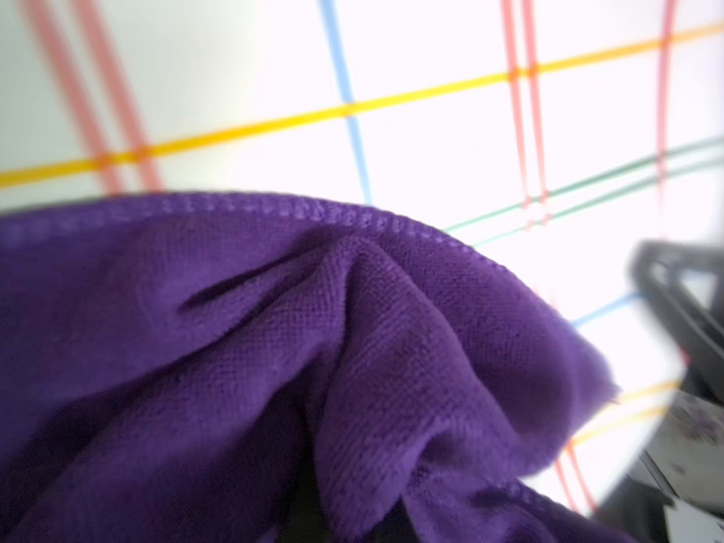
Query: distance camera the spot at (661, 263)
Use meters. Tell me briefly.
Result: Maybe 0.120 metres.
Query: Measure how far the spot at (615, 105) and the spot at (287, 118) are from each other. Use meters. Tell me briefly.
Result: Straight line: 0.093 metres.
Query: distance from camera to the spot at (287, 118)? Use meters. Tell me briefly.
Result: Estimated at 0.065 metres.
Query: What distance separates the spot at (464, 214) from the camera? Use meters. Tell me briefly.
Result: It's roughly 0.085 metres from the lens.
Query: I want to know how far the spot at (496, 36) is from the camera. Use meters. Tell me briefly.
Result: Close to 0.074 metres.
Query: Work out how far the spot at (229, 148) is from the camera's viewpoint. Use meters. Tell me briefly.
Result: Its depth is about 0.063 metres.
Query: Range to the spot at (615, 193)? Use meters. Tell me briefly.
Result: About 0.099 metres.
